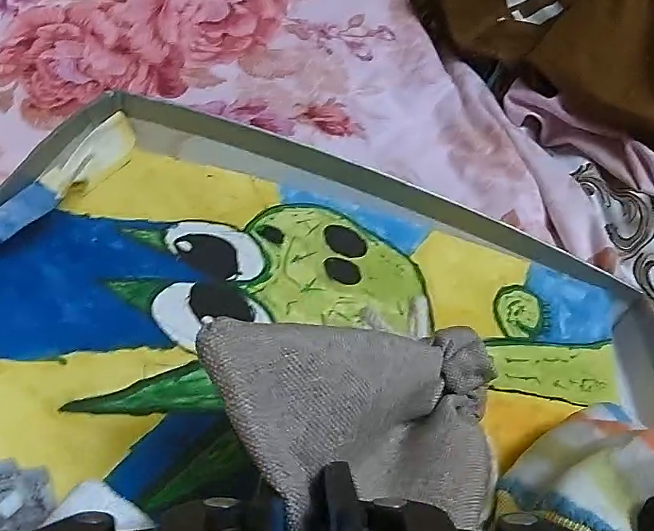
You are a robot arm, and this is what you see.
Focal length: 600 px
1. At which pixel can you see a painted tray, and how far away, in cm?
(648,345), 32.9 cm
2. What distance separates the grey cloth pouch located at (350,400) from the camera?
I'd say 15.4 cm.
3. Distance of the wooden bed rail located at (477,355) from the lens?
I don't see a wooden bed rail.
